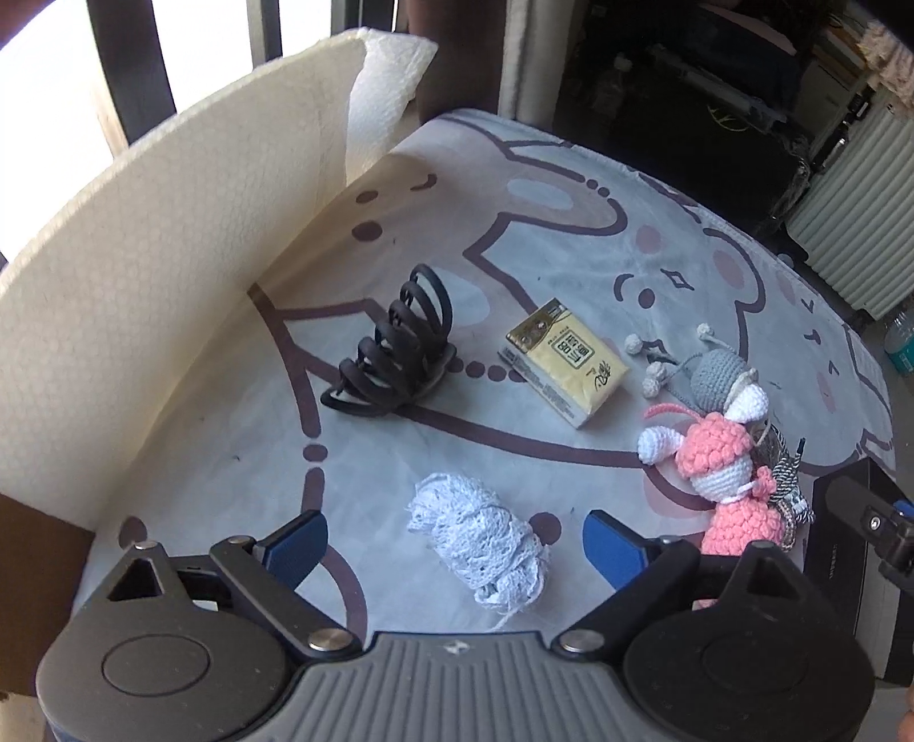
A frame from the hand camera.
Seen from the wrist camera, is moving the yellow tissue pack toward the grey crochet toy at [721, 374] a move to the right or to the left? -> right
Does the cartoon-print table cover at [518, 217] appear to the left or to the right of the grey crochet toy in the frame? -> left
From the grey crochet toy, is the cartoon-print table cover at [518, 217] down or up in the frame? -> up
So the gripper opens to 31 mm. Is the yellow tissue pack narrow enough for it? -> No
Toward the cartoon-print table cover at [518, 217] in the image: is the yellow tissue pack moved up or down? -> up
